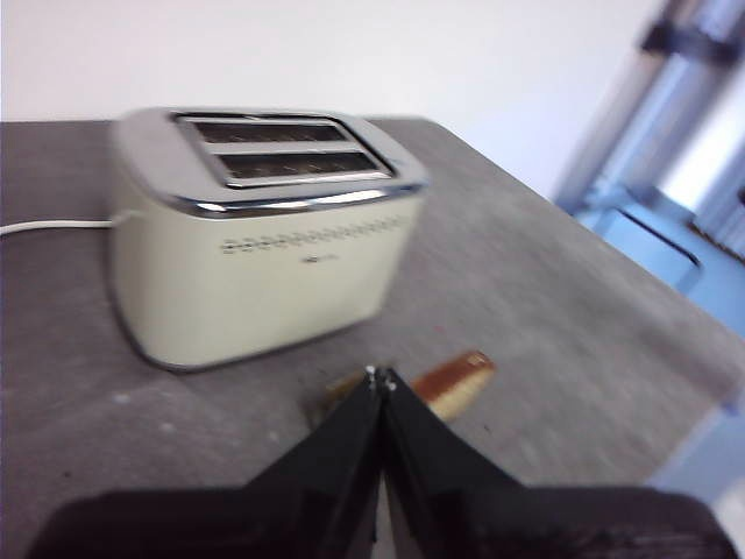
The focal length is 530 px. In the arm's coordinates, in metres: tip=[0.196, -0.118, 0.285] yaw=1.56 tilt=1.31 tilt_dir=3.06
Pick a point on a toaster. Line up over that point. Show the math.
Toaster: at (264, 221)
Going straight down, the gripper lands: below the image
Offset right in the image ≈ -0.057 m
Offset up in the image ≈ 0.230 m
Image right, in the arm's axes = (cos(yaw), sin(yaw)) = (cos(1.56), sin(1.56)) = (0.011, 1.000)
Image up, in the arm's axes = (-sin(yaw), cos(yaw)) = (-1.000, 0.011)
Move = offset right * image right + offset up * image up = -0.057 * (0.011, 1.000) + 0.230 * (-1.000, 0.011) = (-0.231, -0.054) m
New position = tip + move = (0.196, -0.118) + (-0.231, -0.054) = (-0.035, -0.172) m
Distance to move = sqrt((-0.231)^2 + (-0.054)^2) = 0.237 m
Lined up before moving (within 0.02 m)? 0.237 >= 0.02, so no
